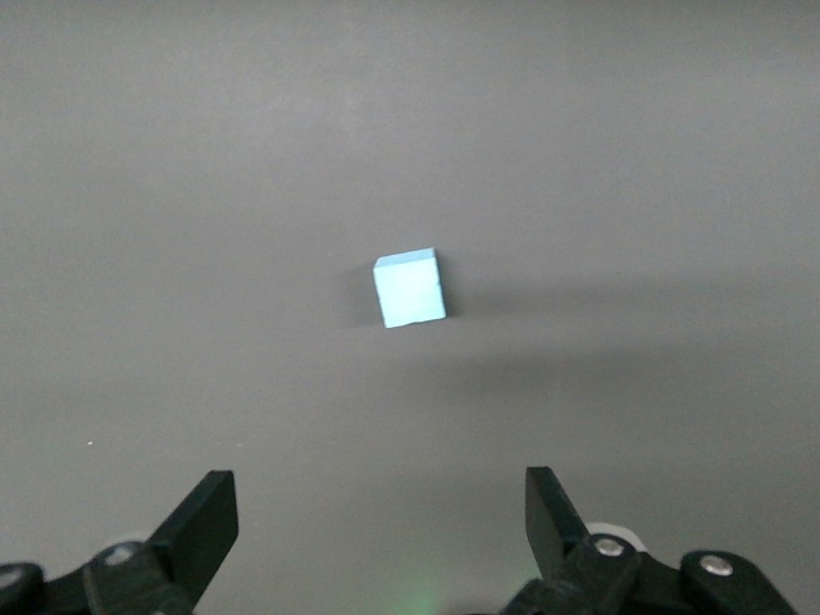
How far does the light blue block lie from the point of view of this shot?
about 479 mm

How wide should I open the fingers to get around the light blue block?
about 59 mm

